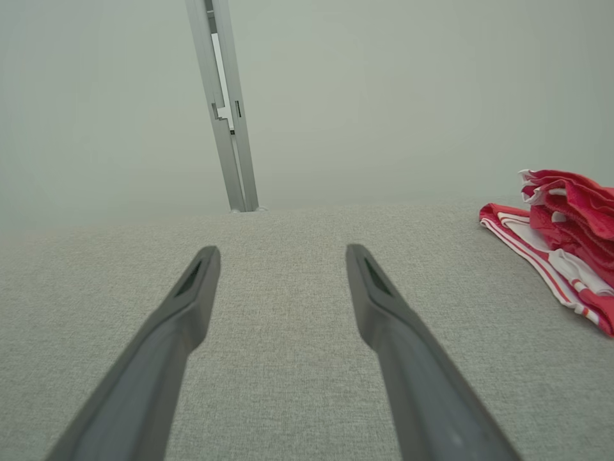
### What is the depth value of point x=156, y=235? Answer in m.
0.433

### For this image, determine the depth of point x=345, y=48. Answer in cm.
64.3

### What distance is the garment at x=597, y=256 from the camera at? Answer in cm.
27.7

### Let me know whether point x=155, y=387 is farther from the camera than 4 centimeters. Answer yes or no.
Yes

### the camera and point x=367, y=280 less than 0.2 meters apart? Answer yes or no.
Yes

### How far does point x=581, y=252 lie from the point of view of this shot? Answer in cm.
30.4

